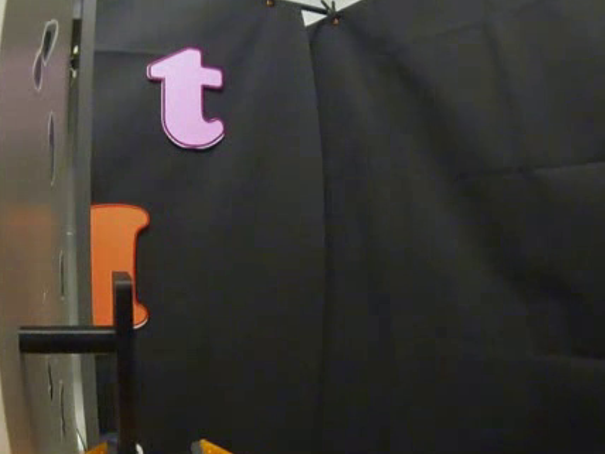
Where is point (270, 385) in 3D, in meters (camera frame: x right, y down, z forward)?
(-0.058, 0.427, 1.042)

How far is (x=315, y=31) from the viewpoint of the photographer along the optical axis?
115.6 centimetres

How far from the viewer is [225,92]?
1.027 metres

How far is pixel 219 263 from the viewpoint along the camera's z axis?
0.996m

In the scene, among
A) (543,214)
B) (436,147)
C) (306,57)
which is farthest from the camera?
(306,57)

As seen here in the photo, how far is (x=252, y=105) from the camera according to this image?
1.049 metres

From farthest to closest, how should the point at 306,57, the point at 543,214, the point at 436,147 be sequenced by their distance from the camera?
1. the point at 306,57
2. the point at 436,147
3. the point at 543,214

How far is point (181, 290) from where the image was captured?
954 millimetres

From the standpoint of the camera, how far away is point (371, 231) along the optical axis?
1.045 meters

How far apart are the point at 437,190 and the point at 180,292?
1.944 feet

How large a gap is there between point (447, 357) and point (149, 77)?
0.920 meters

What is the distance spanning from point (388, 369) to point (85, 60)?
903 mm

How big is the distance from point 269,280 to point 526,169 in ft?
2.039

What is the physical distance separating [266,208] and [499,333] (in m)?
0.590

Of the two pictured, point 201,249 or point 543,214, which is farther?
point 201,249

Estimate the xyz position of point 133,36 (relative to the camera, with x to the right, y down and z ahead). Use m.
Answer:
(-0.348, -0.508, 0.923)

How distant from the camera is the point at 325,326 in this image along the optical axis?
44.66 inches

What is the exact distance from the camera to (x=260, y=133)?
1052mm

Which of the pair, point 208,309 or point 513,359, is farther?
point 208,309

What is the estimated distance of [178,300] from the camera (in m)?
0.951

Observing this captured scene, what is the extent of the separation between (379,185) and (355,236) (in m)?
0.146

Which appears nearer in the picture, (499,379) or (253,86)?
(499,379)

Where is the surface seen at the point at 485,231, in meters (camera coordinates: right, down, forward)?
(0.358, 0.004, 0.847)
